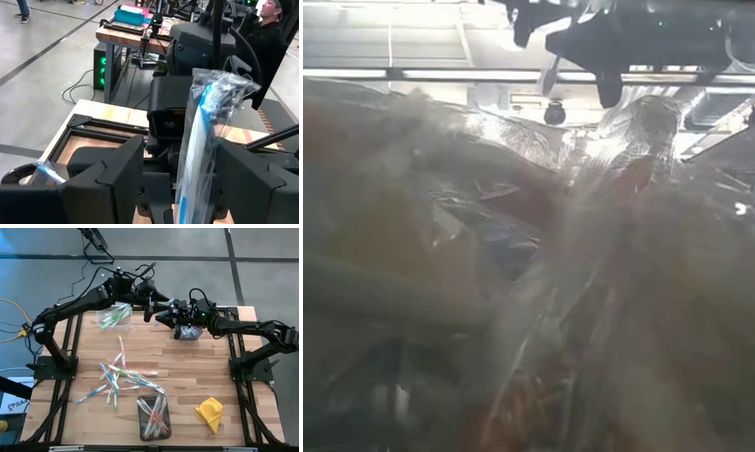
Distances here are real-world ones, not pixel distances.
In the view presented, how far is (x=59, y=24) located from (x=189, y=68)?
4.66 m

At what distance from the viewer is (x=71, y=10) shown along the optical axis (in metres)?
4.87

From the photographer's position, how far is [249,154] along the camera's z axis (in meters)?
0.08

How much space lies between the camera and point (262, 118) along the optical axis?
8.359ft

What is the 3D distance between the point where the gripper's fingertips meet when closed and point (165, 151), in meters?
0.06

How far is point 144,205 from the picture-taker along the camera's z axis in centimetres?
16.5

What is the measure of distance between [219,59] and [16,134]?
194.5cm

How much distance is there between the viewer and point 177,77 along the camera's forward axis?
0.498ft

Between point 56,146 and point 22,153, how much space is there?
4.143 feet

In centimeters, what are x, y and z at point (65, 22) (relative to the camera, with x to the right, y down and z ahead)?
(-173.9, -184.8, 427.3)

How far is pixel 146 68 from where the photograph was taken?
2.80 m

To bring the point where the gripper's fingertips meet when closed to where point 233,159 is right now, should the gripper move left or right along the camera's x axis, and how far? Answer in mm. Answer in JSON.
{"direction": "right", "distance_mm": 17}

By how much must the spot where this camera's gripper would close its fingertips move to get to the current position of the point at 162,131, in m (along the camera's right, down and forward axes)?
(-0.007, -0.005, 0.046)

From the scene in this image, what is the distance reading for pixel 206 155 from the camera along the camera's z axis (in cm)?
9.6

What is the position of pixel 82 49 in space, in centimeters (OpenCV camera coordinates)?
(-108.1, -101.5, 334.5)

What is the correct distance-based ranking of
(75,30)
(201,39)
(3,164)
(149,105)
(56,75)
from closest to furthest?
(149,105), (201,39), (3,164), (56,75), (75,30)

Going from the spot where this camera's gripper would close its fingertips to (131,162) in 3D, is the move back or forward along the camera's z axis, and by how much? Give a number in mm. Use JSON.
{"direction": "back", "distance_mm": 30}

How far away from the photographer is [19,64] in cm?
261.6

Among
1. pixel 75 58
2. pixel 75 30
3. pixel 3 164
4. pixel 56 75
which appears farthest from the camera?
pixel 75 30

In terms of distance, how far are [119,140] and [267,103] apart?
298.4 cm

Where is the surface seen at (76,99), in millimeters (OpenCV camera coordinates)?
(-784, -130, 2224)

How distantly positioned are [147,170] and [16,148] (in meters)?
1.79

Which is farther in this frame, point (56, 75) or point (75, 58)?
point (75, 58)

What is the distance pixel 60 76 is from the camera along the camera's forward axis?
2.57 m

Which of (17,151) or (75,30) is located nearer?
(17,151)

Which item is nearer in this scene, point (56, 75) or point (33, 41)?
point (56, 75)
